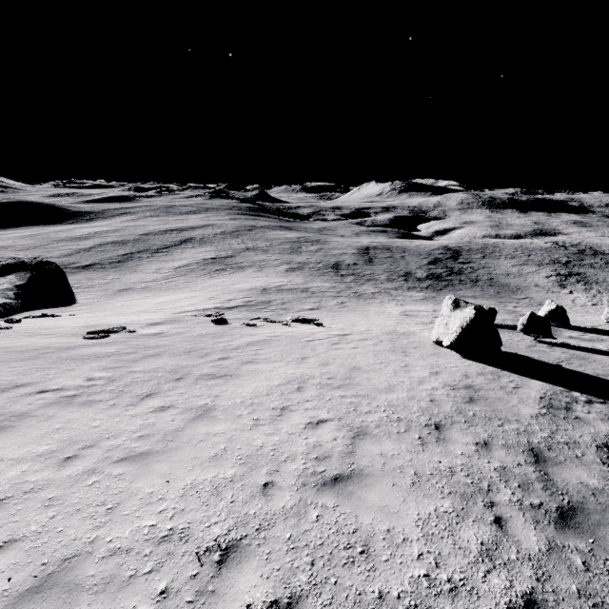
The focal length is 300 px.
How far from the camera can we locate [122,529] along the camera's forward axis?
4.65 m

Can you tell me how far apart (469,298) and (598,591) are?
40548mm

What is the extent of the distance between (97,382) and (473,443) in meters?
11.1

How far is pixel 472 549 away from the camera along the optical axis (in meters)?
4.74

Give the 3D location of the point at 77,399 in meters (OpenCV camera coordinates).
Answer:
(-6.45, 2.69, 8.66)

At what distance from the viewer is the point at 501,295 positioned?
4250 cm

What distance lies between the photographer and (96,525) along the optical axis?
4.69 metres

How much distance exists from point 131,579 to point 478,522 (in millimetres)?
5387

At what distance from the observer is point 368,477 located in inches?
241

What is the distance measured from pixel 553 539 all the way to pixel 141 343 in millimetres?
15451

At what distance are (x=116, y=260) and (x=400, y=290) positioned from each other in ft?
177

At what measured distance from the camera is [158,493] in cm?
540

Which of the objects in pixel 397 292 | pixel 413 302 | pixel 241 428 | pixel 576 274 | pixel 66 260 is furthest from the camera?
pixel 66 260

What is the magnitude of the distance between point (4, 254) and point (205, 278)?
5283 cm

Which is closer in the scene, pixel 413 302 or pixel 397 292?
pixel 413 302

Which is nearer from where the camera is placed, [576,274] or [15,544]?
[15,544]

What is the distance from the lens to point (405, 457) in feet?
22.2

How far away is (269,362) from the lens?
1211 cm

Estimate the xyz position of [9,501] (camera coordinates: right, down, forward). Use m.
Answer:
(-4.89, 3.28, 5.05)

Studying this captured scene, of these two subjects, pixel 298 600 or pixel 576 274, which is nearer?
pixel 298 600

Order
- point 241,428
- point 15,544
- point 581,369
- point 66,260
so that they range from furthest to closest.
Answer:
point 66,260 → point 581,369 → point 241,428 → point 15,544

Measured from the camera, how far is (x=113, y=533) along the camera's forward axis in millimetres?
4578

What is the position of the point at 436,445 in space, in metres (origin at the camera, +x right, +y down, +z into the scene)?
(3.13, 3.36, 7.24)
